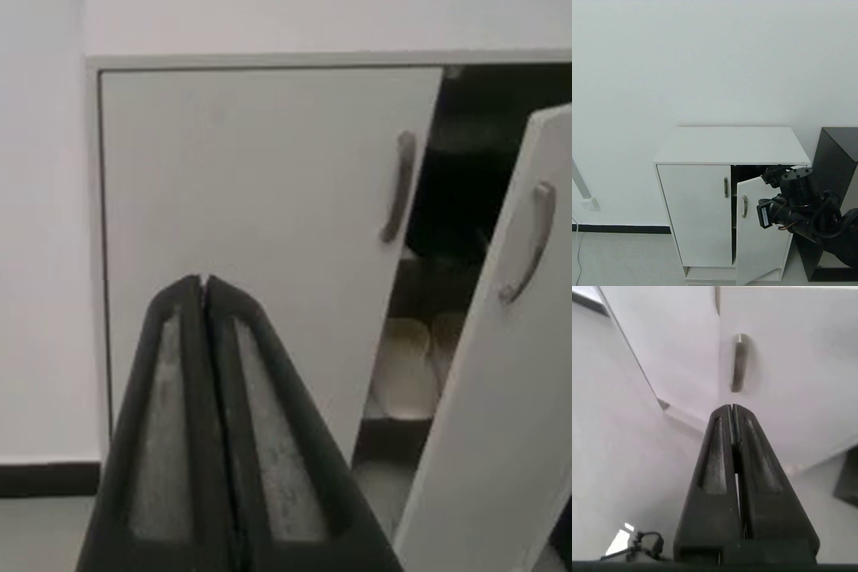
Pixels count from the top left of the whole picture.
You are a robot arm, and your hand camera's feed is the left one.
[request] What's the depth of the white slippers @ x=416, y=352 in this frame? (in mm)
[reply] The camera is 864 millimetres from the white slippers @ x=416, y=352.
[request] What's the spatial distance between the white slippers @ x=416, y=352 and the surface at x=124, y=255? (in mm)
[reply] Around 410 millimetres.
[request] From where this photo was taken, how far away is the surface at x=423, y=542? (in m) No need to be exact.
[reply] Approximately 0.74 metres.
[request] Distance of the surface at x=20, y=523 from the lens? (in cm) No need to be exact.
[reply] 98 centimetres from the camera.
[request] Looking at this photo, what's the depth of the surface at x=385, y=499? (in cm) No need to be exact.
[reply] It's roughly 91 centimetres from the lens.
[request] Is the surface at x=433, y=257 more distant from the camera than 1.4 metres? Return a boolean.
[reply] false
